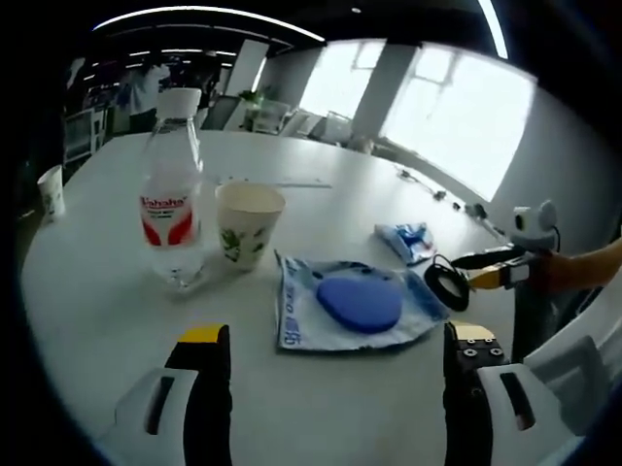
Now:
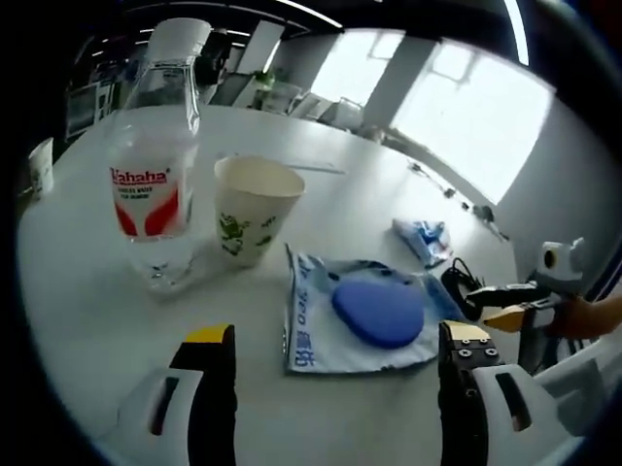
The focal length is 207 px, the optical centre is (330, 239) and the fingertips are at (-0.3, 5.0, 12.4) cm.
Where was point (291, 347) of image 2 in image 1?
[281, 330]
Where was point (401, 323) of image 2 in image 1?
[379, 311]
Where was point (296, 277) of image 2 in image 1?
[284, 275]
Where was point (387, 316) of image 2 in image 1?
[366, 306]
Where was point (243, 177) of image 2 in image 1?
[237, 199]
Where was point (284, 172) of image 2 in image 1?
[271, 192]
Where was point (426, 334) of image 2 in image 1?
[404, 321]
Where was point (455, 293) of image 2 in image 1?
[435, 285]
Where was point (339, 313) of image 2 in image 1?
[323, 304]
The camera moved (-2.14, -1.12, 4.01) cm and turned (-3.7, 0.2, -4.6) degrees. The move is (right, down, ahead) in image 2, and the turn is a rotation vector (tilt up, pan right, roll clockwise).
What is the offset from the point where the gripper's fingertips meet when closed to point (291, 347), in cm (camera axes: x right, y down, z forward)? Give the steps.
Match in image 1: (281, 330)
Lens distortion: too large to triangulate
Depth ~ 12.6 cm
Right of the camera ~ -2.7 cm
Down from the camera ~ 7.4 cm
From the fingertips = (right, down, depth) - fingertips = (-2.7, 7.4, 12.6) - (-0.3, 5.0, 12.4) = (-2.4, 2.4, 0.2) cm
Between the fingers? no
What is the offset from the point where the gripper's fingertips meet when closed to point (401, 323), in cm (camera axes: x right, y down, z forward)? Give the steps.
Match in image 1: (379, 311)
Lens distortion: too large to triangulate
Depth ~ 18.1 cm
Right of the camera ~ 7.0 cm
Down from the camera ~ 8.2 cm
From the fingertips = (right, down, depth) - fingertips = (7.0, 8.2, 18.1) - (-0.3, 5.0, 12.4) = (7.3, 3.2, 5.7) cm
Between the fingers? no
